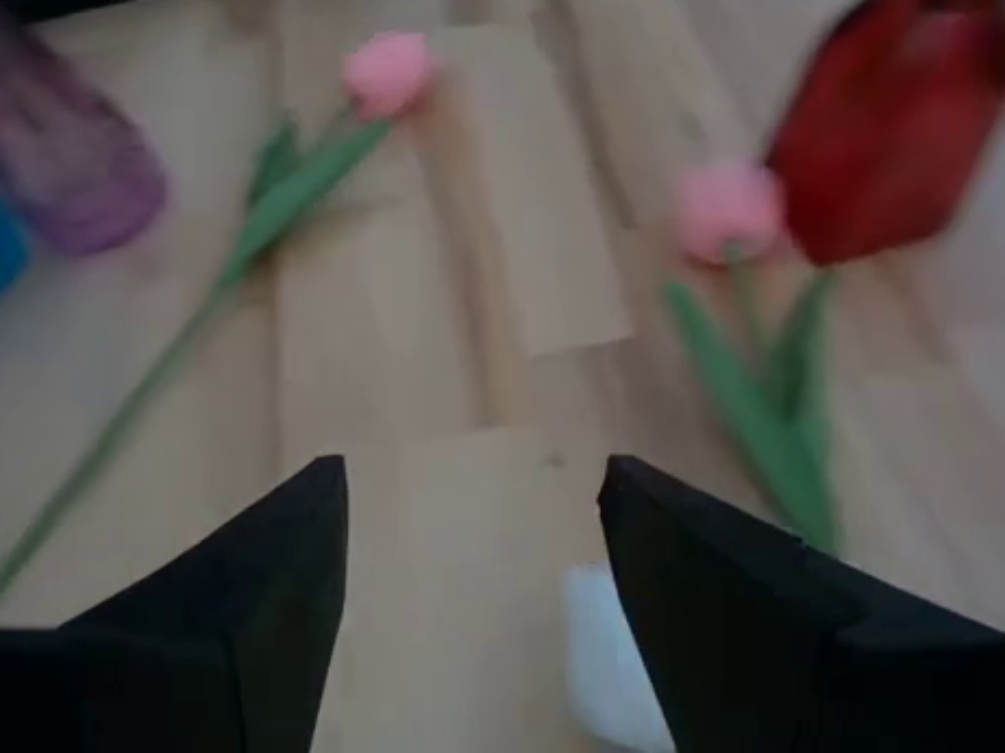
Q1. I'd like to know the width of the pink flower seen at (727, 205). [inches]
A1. 1.4 inches

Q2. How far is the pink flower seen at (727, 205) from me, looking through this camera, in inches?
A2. 9.7 inches

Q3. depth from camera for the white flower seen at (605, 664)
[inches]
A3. 7.9 inches

